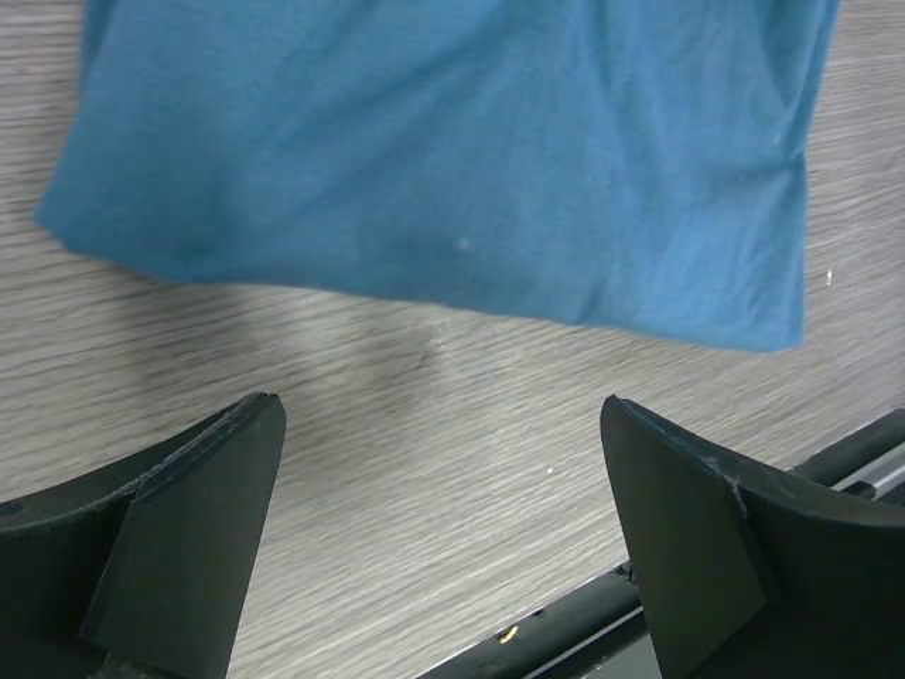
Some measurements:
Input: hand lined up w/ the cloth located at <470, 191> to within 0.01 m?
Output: No.
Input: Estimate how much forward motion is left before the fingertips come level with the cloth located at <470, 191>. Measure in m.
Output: Close to 0.050 m.
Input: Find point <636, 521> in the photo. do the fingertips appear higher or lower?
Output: In the photo, the fingertips appear higher than point <636, 521>.
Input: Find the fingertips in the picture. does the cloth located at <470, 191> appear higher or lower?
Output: In the picture, the cloth located at <470, 191> appears higher than the fingertips.
